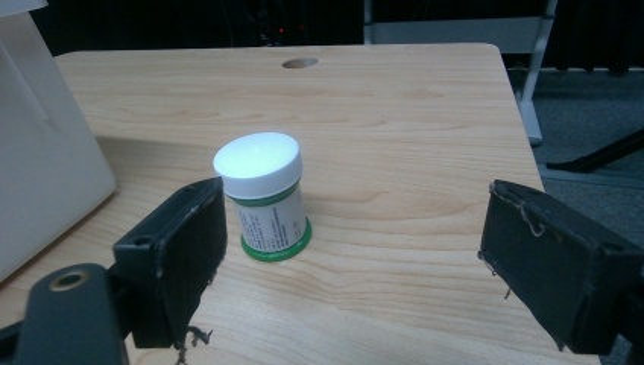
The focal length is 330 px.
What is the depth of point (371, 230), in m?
0.18
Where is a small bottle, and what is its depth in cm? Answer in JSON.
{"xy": [258, 161], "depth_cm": 14.9}
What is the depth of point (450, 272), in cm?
15.6
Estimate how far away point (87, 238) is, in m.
0.20
